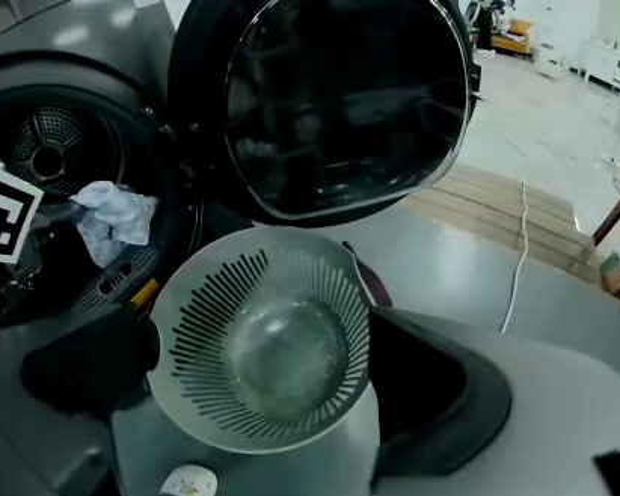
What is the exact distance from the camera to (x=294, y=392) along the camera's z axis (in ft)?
1.667

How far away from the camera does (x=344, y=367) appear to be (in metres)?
0.507

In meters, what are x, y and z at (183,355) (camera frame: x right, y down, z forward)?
(-0.223, 0.212, 0.375)

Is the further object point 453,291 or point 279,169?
point 453,291

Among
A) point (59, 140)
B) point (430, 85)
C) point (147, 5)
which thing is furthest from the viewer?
point (59, 140)

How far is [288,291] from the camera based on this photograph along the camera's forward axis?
1.926 ft

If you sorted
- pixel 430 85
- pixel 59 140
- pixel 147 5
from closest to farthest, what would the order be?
pixel 147 5
pixel 430 85
pixel 59 140

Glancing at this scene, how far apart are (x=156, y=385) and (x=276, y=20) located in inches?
18.94

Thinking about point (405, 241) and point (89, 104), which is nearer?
point (89, 104)

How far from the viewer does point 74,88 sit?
123 millimetres

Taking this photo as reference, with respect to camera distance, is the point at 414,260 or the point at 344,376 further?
the point at 414,260

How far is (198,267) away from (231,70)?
336mm

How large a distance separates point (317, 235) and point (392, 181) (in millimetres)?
149

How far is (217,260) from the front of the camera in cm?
41.4

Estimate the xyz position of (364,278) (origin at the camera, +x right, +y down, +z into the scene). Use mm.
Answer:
(85, 48, 368)

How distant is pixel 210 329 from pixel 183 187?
327mm

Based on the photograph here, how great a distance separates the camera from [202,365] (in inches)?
16.80

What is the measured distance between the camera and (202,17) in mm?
134

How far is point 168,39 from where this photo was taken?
18.0cm

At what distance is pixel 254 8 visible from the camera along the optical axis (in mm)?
138

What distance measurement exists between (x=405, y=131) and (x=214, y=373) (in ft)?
1.912

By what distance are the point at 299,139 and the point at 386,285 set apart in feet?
1.601

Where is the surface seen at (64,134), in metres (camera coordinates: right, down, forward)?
(-0.670, -0.288, 0.340)
